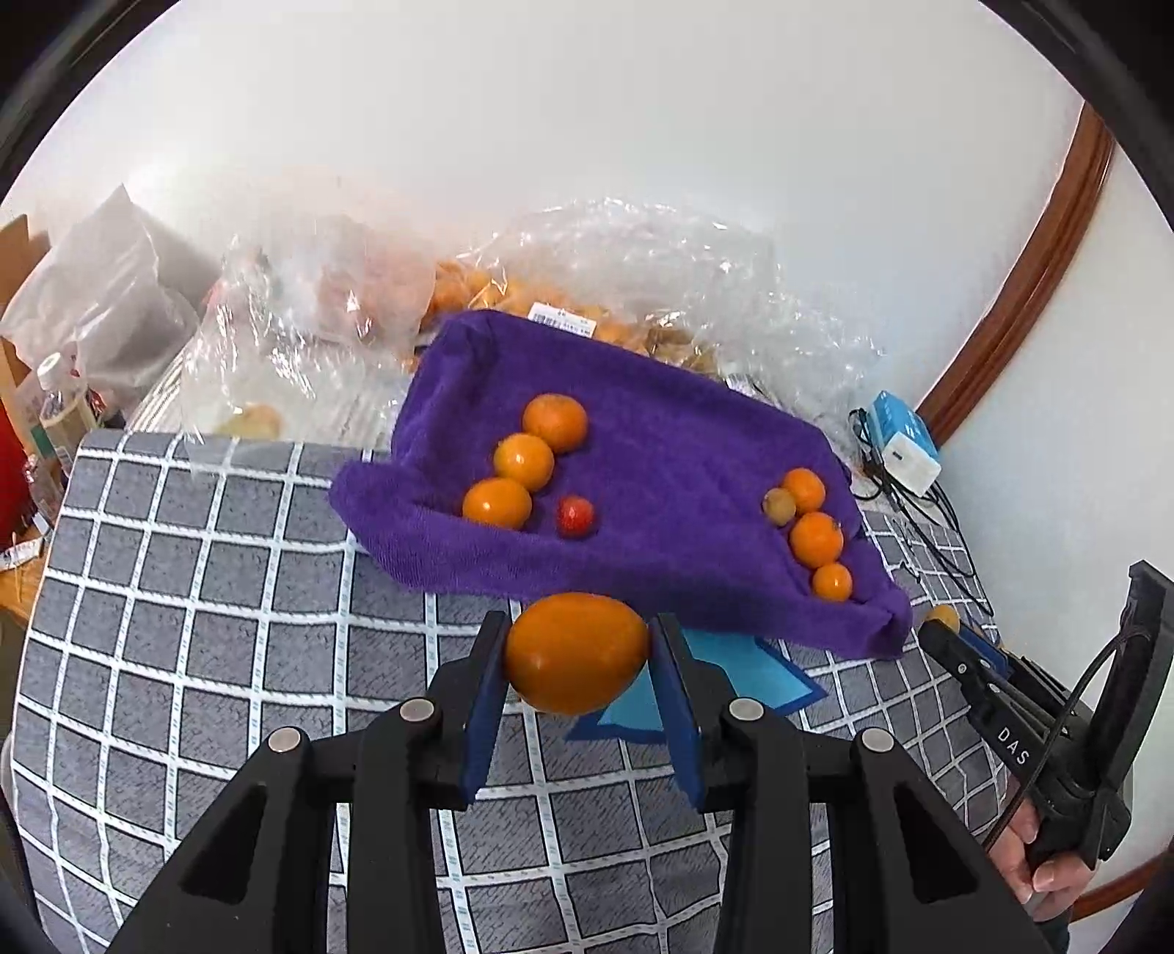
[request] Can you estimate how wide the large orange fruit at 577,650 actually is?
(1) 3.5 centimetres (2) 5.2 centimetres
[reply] 1
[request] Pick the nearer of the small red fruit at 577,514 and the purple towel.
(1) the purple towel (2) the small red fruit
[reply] 2
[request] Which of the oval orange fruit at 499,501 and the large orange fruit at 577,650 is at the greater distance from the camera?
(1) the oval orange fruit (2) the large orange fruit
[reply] 1
